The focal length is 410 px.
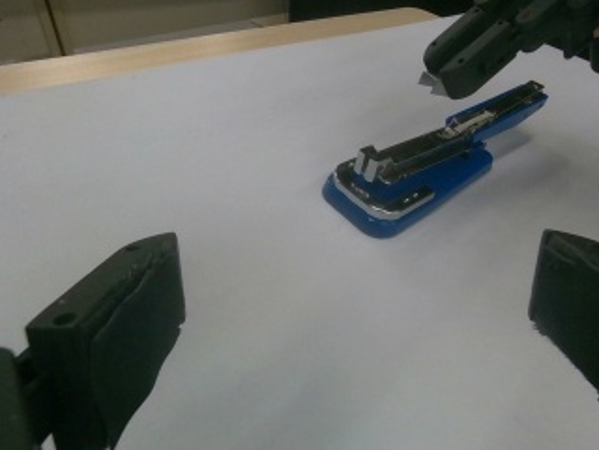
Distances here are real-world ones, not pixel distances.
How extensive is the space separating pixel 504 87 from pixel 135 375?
45.9 centimetres

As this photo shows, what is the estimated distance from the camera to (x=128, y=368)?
0.235 feet

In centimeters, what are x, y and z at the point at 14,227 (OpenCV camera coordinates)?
(-14.9, 0.1, 21.8)

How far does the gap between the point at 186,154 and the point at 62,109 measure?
104 mm

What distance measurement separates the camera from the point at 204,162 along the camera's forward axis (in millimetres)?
274

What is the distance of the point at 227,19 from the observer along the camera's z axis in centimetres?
158.5

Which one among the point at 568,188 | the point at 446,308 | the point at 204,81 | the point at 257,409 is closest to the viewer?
the point at 257,409

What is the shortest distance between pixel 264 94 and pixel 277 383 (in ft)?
0.828

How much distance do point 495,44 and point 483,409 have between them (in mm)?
175

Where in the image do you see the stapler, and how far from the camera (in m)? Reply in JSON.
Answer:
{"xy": [425, 169], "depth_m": 0.262}

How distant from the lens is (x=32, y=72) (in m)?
0.374

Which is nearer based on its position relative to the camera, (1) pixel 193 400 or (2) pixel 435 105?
(1) pixel 193 400

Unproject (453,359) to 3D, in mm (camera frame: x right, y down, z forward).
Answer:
(72, 62, 186)

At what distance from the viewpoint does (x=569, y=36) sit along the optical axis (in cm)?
20.2

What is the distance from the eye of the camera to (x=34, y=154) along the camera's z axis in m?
0.261

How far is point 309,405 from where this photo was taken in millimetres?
165

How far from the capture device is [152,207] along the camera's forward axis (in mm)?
238

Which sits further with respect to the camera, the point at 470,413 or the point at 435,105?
the point at 435,105
